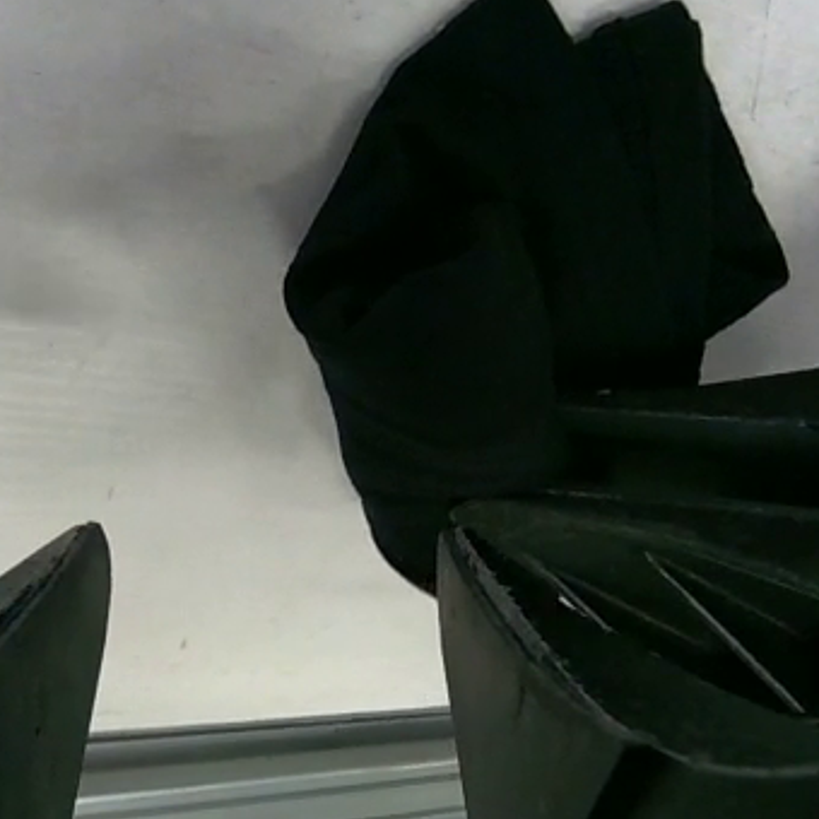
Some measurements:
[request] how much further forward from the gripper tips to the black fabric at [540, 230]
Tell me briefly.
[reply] Approx. 5.9 centimetres.
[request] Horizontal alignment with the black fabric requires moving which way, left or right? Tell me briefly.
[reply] That's right.
